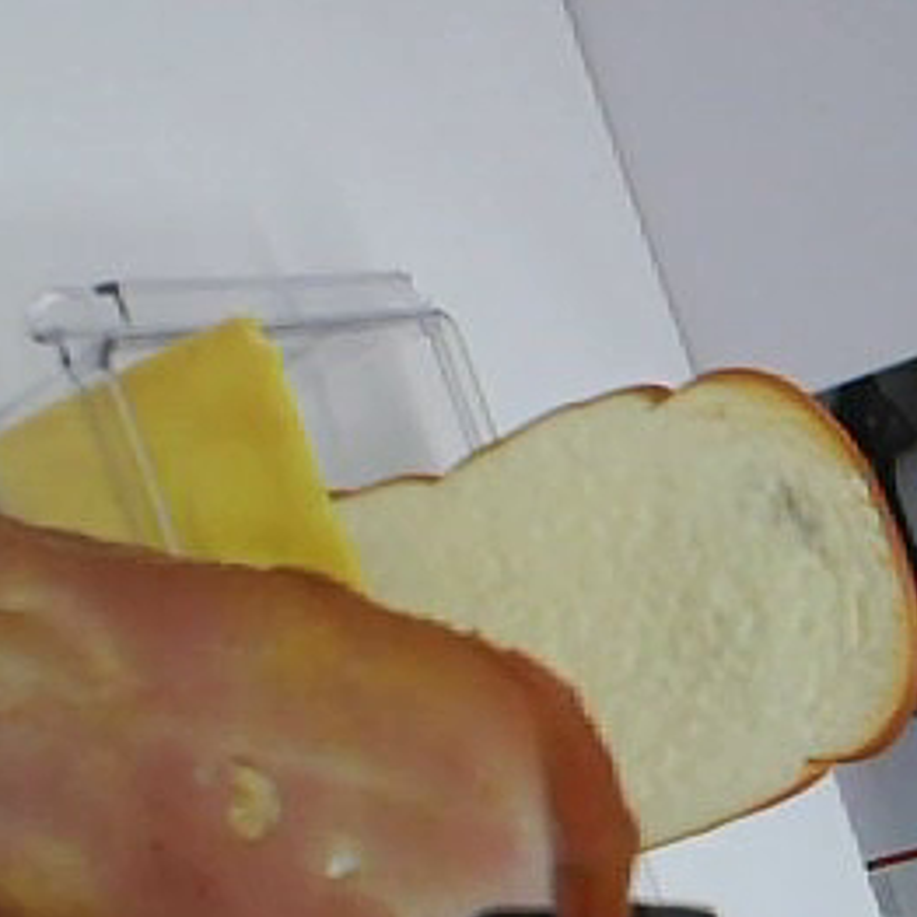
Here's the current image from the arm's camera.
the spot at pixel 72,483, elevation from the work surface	3.4 cm
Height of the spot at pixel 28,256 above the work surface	0.0 cm
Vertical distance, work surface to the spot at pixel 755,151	5.4 cm
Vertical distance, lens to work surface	24.3 cm
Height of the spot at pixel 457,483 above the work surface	5.1 cm
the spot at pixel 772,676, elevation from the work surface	10.6 cm
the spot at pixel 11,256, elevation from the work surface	0.0 cm
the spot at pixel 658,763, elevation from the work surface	7.6 cm
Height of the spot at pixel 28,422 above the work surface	2.6 cm
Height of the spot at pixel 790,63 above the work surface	7.7 cm
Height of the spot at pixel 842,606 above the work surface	12.4 cm
